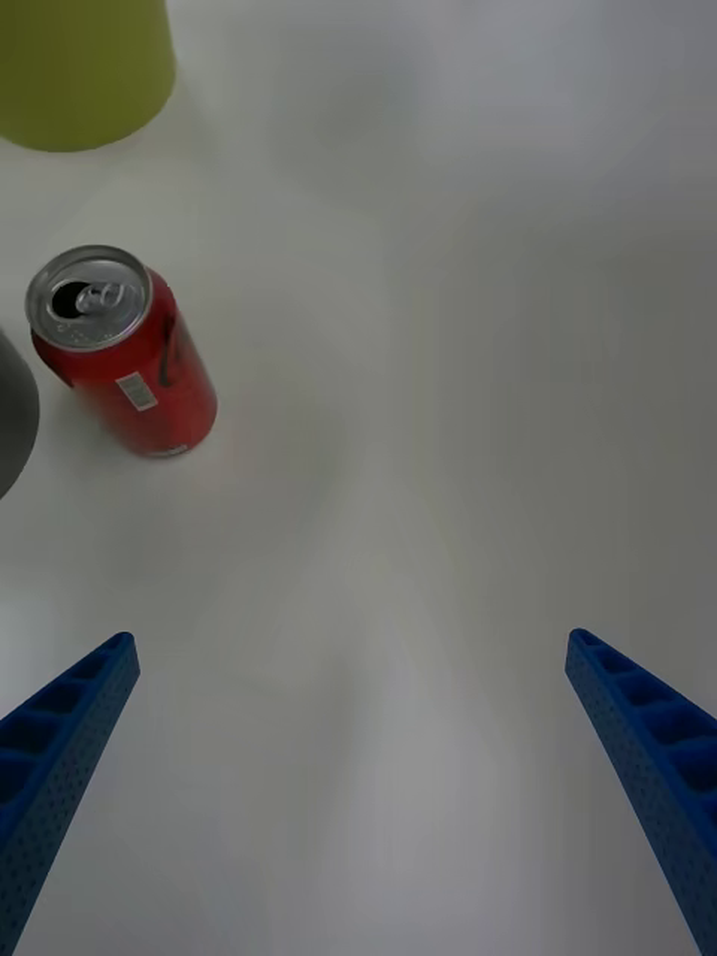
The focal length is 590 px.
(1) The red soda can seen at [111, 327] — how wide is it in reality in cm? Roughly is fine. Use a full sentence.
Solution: Measured across, the red soda can seen at [111, 327] comes to 6 cm.
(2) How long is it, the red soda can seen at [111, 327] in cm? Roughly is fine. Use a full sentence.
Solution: At full length, the red soda can seen at [111, 327] measures close to 12 cm.
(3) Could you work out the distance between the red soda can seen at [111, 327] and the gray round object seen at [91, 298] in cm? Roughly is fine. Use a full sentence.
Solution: The distance separating the red soda can seen at [111, 327] and the gray round object seen at [91, 298] is roughly 2 cm.
